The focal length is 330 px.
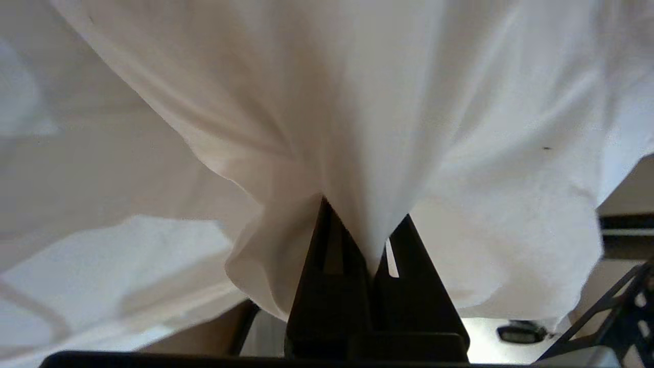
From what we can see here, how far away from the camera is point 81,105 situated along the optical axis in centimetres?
15.7

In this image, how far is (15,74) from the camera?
14.5 cm

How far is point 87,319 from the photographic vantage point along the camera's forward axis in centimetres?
25.0

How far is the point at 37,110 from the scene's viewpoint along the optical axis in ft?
0.493

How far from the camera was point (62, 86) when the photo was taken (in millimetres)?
153

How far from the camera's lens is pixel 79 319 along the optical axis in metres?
0.248

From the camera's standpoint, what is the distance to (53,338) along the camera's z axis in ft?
0.817

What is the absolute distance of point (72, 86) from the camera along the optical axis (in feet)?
0.509
